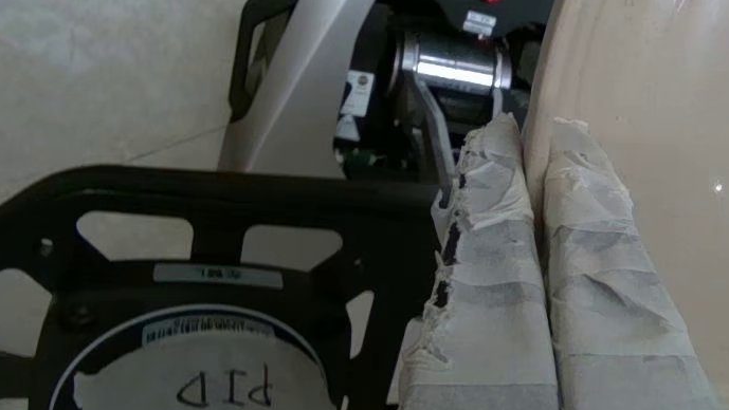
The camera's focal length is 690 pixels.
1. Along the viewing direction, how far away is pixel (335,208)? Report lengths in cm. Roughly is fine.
28 cm
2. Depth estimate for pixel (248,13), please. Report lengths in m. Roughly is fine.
0.87 m
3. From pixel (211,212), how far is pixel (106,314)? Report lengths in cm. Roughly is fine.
5 cm
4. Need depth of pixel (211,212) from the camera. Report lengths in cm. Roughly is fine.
27 cm
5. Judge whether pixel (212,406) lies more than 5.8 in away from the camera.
yes
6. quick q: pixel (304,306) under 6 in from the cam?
no
